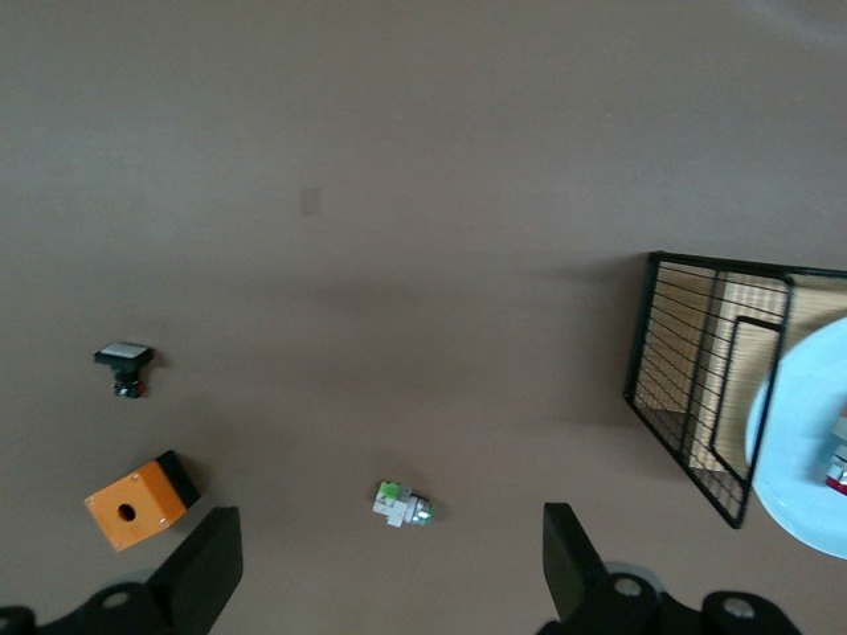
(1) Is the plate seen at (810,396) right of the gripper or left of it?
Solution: right
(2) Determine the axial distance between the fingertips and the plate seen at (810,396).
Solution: 19.5 centimetres
